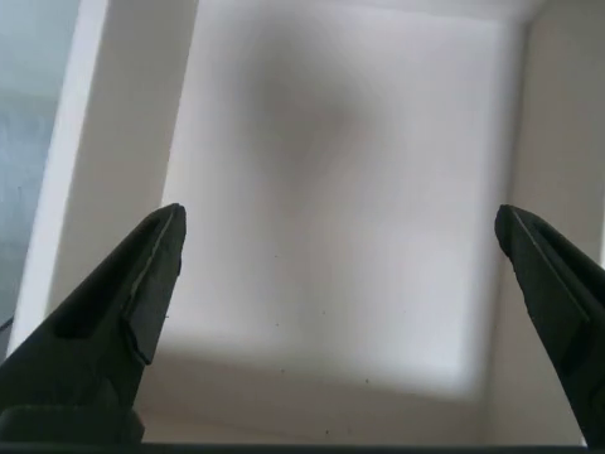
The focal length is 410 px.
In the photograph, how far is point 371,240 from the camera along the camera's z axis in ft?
1.28

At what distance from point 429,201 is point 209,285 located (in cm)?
22.3

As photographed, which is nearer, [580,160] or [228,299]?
[580,160]

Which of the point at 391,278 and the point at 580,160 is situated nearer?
the point at 580,160

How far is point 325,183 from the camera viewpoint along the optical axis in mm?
397

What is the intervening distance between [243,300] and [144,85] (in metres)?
0.21

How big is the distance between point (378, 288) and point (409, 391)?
0.10 metres

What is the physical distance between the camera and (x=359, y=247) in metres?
0.39

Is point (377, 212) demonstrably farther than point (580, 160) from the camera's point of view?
Yes

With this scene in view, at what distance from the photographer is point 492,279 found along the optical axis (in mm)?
377

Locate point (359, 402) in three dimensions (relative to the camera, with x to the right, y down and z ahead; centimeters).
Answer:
(5.3, 16.2, 38.0)

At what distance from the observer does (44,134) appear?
2.594ft

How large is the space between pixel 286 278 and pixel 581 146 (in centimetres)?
25.6

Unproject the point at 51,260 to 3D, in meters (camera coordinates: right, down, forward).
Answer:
(-0.159, 0.021, 0.266)

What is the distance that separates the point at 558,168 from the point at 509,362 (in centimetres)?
16.4

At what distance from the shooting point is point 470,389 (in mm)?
374

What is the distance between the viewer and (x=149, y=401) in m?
0.39

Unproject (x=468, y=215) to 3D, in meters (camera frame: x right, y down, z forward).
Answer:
(0.157, -0.011, 0.386)

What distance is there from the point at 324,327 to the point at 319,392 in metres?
0.06

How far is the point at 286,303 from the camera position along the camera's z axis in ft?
1.28

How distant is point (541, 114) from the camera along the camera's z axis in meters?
0.33
